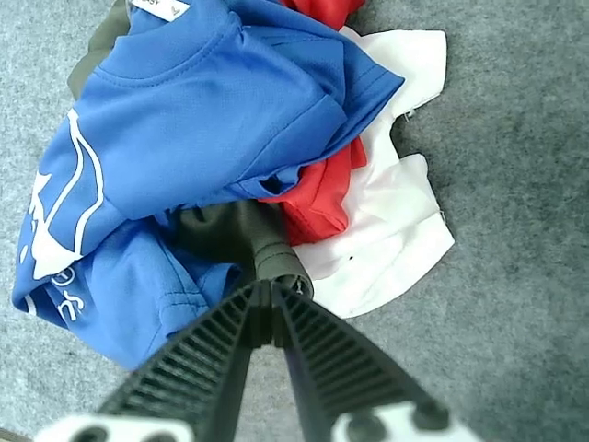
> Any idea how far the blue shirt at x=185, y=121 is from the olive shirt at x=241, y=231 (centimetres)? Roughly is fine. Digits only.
7
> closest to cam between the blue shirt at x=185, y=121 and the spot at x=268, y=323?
spot at x=268, y=323
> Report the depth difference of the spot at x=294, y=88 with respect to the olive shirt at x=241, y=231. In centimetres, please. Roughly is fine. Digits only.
-5
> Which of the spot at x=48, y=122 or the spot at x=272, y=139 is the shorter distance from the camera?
spot at x=272, y=139
